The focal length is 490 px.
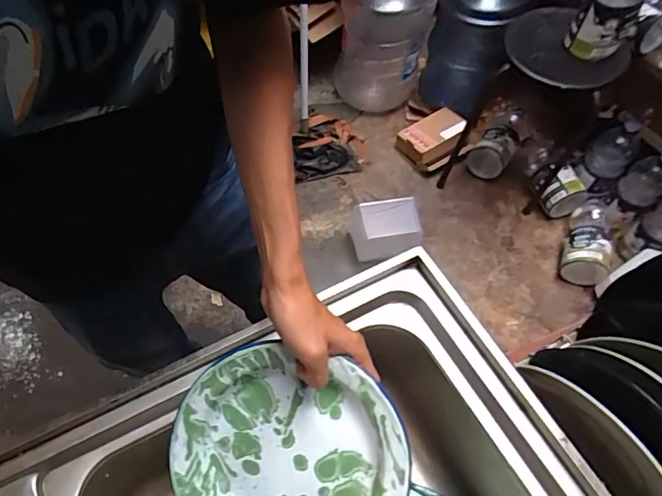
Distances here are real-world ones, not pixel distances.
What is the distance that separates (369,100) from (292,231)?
4.833 ft

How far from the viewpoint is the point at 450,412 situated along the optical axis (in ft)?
1.954

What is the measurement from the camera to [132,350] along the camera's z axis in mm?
674

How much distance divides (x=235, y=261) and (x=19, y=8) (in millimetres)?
474

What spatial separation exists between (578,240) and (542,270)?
4.92 inches

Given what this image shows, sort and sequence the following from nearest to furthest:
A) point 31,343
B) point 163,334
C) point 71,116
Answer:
point 71,116
point 163,334
point 31,343

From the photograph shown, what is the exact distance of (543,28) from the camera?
1338 millimetres

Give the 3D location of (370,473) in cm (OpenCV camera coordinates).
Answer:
(3.5, 20.7, 43.4)

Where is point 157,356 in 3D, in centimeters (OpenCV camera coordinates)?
(-28.0, 17.4, 74.4)

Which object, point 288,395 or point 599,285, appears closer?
point 288,395

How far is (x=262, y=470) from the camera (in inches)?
17.30

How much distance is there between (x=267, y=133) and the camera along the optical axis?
16.62 inches

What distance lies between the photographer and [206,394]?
0.436 meters

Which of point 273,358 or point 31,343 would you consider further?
point 31,343

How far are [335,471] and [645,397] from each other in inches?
11.01

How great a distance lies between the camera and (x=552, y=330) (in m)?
1.425

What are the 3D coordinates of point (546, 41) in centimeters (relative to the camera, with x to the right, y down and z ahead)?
(49.8, -47.5, 131.7)

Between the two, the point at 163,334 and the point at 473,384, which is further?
the point at 163,334

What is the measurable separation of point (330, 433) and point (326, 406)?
0.025m

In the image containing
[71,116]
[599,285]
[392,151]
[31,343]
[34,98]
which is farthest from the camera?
[392,151]

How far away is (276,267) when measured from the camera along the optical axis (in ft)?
1.379

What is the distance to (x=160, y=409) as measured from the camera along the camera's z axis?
494 millimetres

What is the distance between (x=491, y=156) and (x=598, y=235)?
0.386m
